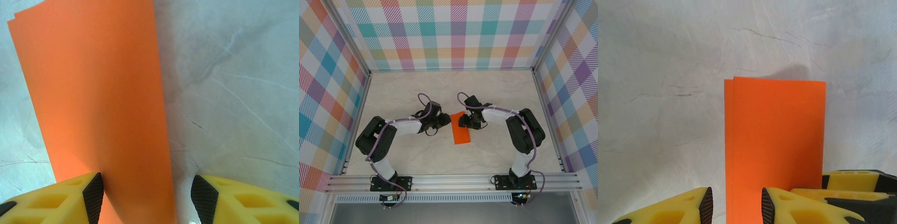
Measure how far the sheet @ (778, 137) is from the gripper's fingertips. Report lengths in mm. Roughly is fine. Tell me briefly.

Right now, the sheet @ (778, 137) is 72 mm from the gripper tips.

